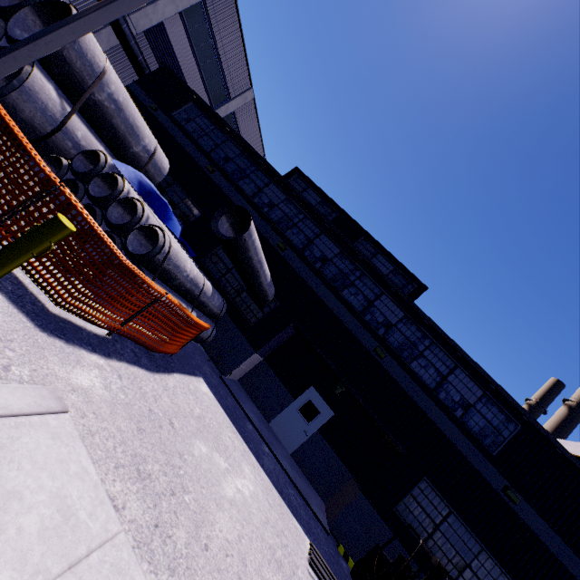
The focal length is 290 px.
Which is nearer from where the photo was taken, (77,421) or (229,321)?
(77,421)

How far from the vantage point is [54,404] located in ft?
9.46

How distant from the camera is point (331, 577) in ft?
20.5

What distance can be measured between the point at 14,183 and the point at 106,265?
5.09 feet

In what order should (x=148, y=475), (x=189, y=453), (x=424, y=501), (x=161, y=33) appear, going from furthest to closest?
(x=161, y=33), (x=424, y=501), (x=189, y=453), (x=148, y=475)

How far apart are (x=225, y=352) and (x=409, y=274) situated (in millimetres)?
10348

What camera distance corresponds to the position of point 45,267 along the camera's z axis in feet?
13.9

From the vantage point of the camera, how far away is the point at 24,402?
2592mm

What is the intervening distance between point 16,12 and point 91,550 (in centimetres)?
1295

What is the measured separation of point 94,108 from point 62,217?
9.15 meters

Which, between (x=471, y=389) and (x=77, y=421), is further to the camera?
(x=471, y=389)

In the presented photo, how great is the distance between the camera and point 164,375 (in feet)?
20.8

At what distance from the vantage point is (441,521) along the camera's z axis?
374 inches

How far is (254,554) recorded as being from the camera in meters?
4.57

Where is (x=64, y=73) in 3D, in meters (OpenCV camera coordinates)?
(-6.45, -6.19, 8.30)

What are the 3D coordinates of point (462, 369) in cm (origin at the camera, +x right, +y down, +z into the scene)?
(653, 300, 1097)

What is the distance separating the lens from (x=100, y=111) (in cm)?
950

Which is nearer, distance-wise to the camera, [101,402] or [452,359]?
[101,402]

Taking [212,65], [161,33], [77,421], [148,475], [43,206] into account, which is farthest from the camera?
[212,65]

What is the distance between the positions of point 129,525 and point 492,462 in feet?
37.7

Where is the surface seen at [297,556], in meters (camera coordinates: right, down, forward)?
(0.16, 5.48, 5.95)

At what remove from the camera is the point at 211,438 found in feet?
20.5

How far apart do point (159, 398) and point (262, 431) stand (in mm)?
6192
